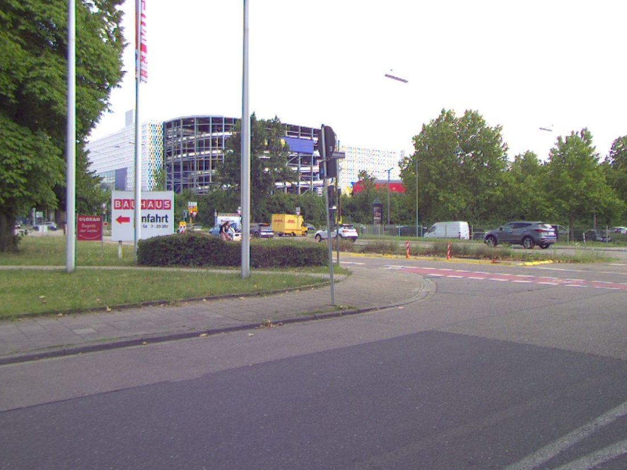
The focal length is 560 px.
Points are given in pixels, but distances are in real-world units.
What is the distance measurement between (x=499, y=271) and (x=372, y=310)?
8.42m

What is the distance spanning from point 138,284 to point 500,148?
220 ft

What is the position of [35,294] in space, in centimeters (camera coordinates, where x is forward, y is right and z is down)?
(944, -482, 99)

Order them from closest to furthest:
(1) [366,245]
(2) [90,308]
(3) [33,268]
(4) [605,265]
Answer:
(2) [90,308] → (3) [33,268] → (4) [605,265] → (1) [366,245]

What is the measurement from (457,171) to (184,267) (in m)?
63.4

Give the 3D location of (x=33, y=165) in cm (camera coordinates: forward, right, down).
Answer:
(1760, -910, -217)

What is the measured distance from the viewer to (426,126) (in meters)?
67.6

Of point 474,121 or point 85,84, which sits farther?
point 474,121

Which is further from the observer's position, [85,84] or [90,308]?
[85,84]

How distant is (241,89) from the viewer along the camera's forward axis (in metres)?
12.7

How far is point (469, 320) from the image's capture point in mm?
8579

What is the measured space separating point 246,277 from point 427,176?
6023 centimetres

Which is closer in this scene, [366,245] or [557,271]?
[557,271]

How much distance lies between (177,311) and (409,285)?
616 centimetres

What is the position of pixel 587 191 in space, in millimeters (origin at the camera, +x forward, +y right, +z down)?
(68537, 32790, -5053)

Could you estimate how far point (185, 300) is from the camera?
9.98 meters

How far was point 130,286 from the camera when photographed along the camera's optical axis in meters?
10.6

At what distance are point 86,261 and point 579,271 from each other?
1431 cm

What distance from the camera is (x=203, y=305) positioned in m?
9.63

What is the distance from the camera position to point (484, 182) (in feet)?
241

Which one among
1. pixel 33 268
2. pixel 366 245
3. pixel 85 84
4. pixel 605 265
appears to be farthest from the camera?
pixel 366 245

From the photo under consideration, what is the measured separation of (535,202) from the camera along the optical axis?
227ft

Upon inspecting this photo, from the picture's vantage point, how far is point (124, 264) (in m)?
14.1
